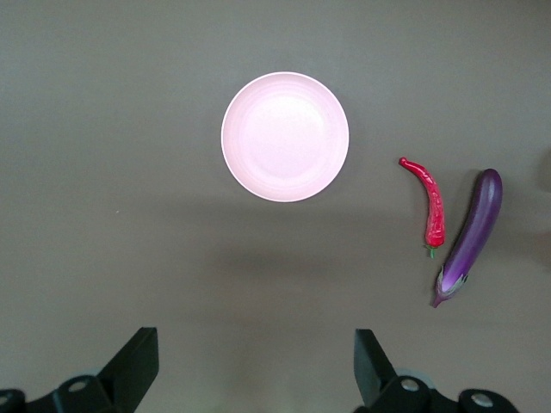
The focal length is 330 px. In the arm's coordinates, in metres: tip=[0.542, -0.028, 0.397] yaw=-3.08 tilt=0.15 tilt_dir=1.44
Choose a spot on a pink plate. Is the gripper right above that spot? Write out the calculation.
Pink plate: pixel (284, 125)
Where the gripper would land: (278, 192)
Error right in the image ≈ 0.012 m
Error up in the image ≈ 0.105 m
Image right, in the arm's axes = (cos(yaw), sin(yaw)) = (cos(-3.08), sin(-3.08)) = (-0.998, -0.062)
Image up, in the arm's axes = (-sin(yaw), cos(yaw)) = (0.062, -0.998)
Move = error right * image right + error up * image up = 0.012 * (-0.998, -0.062) + 0.105 * (0.062, -0.998) = (-0.005, -0.106) m
New position = tip + move = (0.542, -0.028) + (-0.005, -0.106) = (0.537, -0.134) m
Distance to move = sqrt((-0.005)^2 + (-0.106)^2) = 0.106 m
Lined up (within 0.02 m)? 0.106 >= 0.02, so no
